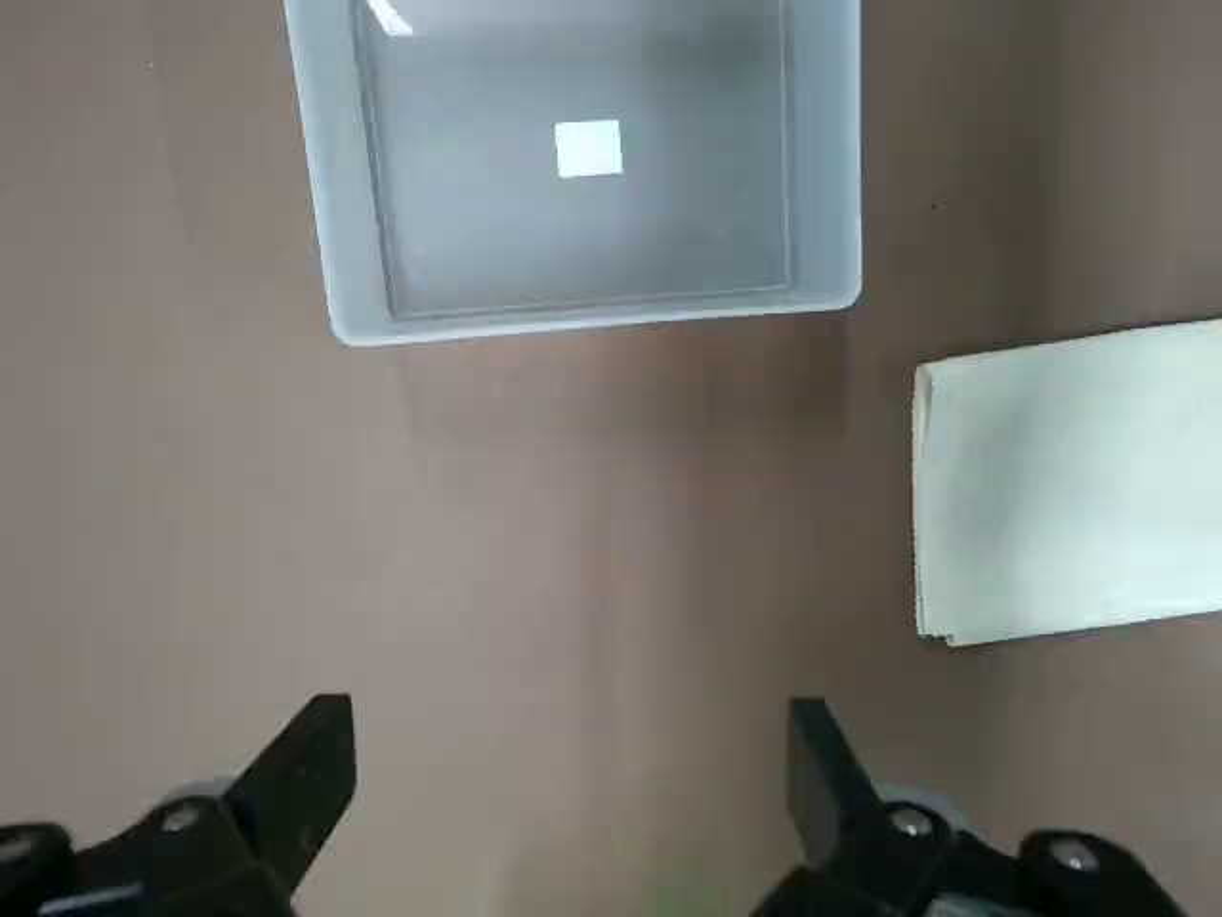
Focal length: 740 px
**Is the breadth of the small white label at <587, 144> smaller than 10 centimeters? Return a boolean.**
True

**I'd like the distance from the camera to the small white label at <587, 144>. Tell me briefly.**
The z-distance from the camera to the small white label at <587, 144> is 52.4 centimeters.

